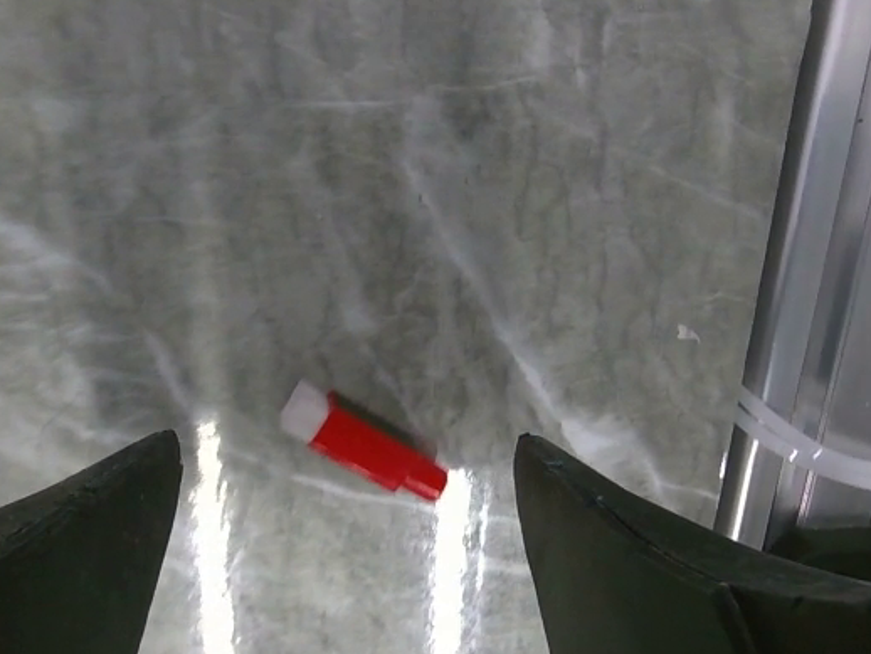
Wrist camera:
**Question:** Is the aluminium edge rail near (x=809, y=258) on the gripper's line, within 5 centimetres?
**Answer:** nope

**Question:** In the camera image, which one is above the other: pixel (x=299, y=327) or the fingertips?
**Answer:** pixel (x=299, y=327)

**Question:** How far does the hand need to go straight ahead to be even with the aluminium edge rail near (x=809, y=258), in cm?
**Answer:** 3.8 centimetres

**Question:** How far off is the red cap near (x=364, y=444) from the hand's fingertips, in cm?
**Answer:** 0.6 centimetres

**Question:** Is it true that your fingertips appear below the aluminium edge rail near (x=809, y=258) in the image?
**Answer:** yep

